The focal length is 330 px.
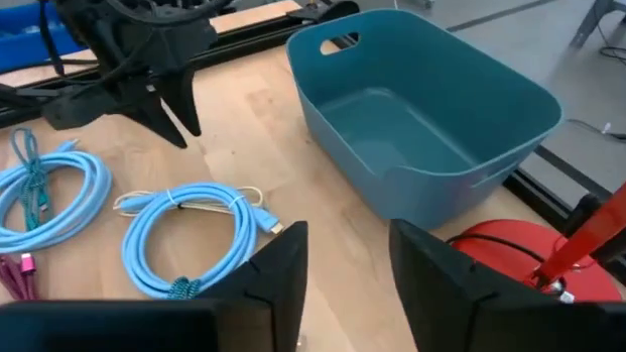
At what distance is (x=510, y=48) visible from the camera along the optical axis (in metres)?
2.261

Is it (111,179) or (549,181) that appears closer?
(111,179)

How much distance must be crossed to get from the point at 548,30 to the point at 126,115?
3024mm

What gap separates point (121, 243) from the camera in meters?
0.353

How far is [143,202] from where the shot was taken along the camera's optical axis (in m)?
0.365

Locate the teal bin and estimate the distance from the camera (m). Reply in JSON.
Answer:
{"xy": [425, 104], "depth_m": 0.448}

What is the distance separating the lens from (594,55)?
213.8 cm

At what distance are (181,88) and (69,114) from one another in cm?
10.6

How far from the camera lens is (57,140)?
0.466m

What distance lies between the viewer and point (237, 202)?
35.1 cm

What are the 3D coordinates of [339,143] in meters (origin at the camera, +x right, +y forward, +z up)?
(0.028, 0.349, 0.034)

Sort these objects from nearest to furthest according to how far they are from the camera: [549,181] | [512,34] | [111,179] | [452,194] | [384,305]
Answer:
[452,194] → [384,305] → [111,179] → [549,181] → [512,34]

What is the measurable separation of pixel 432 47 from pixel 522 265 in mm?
271

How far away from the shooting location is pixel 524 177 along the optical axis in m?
0.360

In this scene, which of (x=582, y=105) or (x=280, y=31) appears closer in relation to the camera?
(x=280, y=31)

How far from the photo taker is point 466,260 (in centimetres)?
7.3

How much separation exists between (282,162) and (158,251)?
175 mm

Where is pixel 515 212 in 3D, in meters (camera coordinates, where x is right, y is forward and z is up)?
(0.223, 0.353, -0.040)
